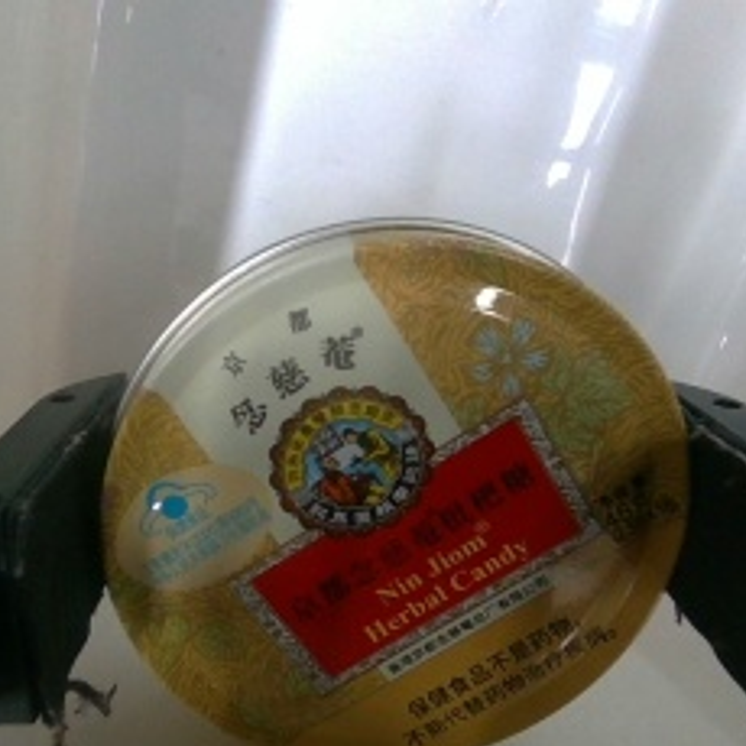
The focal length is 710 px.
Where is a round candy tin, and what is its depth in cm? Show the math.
Location: (400, 468)
Edge pixels: (105, 494), (685, 494)
Apparent size = 685 - 105 = 580 px
Real size ≈ 6.5 cm
Distance = focal length · real size / apparent size = 710 · 6.5 / 580 = 8.0 cm
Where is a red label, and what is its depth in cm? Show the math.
Location: (364, 588)
Edge pixels: (289, 630), (548, 474)
Apparent size = √((548 - 289)² + (630 - 474)²) = 302 px
Real size ≈ 3.4 cm
Distance = focal length · real size / apparent size = 710 · 3.4 / 302 = 8.0 cm
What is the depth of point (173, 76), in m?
0.141
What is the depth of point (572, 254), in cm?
15.9
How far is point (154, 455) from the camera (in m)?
0.075
